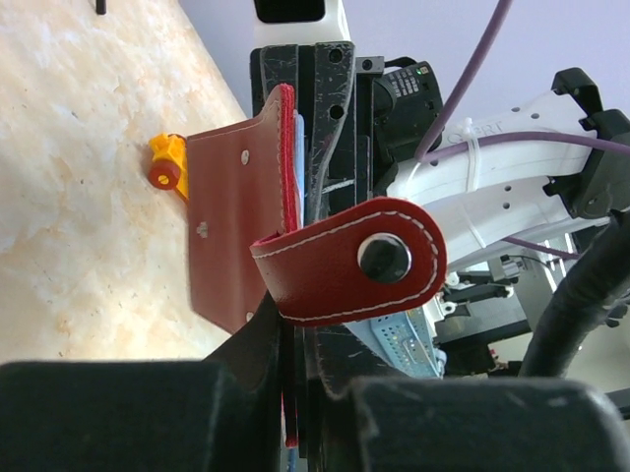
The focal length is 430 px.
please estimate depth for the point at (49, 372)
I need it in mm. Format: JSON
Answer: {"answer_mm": 34}
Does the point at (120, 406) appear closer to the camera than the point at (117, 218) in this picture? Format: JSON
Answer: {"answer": true}
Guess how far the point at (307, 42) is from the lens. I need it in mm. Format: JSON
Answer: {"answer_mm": 245}
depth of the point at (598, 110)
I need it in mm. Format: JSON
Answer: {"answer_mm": 391}
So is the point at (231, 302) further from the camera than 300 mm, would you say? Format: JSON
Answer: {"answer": false}
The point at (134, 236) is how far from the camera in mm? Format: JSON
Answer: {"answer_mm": 338}
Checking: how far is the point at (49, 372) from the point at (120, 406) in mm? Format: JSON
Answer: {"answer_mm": 6}
